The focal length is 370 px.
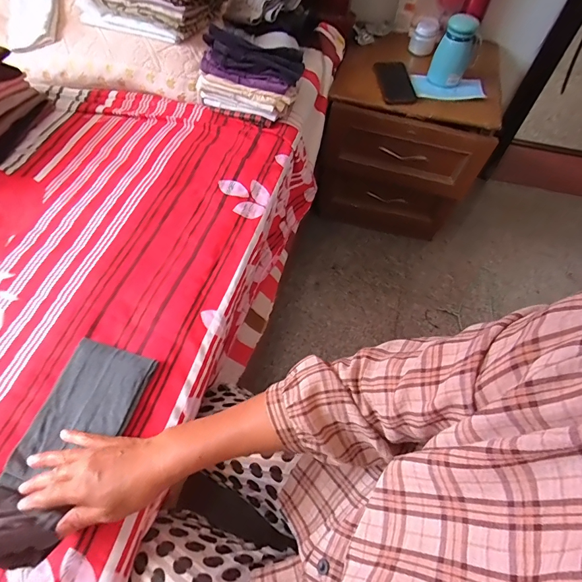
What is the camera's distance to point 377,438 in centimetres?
37.1

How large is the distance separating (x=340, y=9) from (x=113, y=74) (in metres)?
0.568

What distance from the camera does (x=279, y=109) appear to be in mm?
754

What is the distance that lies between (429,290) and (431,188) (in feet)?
1.038

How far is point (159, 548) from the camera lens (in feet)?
1.454

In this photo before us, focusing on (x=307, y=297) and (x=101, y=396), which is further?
(x=307, y=297)

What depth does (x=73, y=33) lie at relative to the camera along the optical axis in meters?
0.824

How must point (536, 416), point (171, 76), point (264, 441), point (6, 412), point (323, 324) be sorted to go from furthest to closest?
point (323, 324) → point (171, 76) → point (6, 412) → point (264, 441) → point (536, 416)

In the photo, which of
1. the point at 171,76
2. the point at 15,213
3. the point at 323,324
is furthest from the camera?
the point at 323,324

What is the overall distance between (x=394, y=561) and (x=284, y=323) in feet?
2.751

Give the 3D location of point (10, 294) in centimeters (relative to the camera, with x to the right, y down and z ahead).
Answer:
(-42.4, 0.5, 55.7)

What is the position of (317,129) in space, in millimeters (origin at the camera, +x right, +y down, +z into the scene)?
(65, -394, 897)

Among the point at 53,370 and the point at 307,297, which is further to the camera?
the point at 307,297

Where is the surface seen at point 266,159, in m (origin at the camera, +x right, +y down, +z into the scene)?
(-0.047, -0.256, 0.718)

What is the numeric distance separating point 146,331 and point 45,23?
798mm

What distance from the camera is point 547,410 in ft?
0.691

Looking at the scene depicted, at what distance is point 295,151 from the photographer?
77.8 centimetres

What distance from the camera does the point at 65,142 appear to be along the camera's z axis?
74.6 cm

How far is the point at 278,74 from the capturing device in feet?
2.391

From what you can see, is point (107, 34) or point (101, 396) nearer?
point (101, 396)

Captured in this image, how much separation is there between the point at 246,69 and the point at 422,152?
46.7 cm

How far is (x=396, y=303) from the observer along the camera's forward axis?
1112mm

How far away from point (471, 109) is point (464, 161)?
4.98 inches
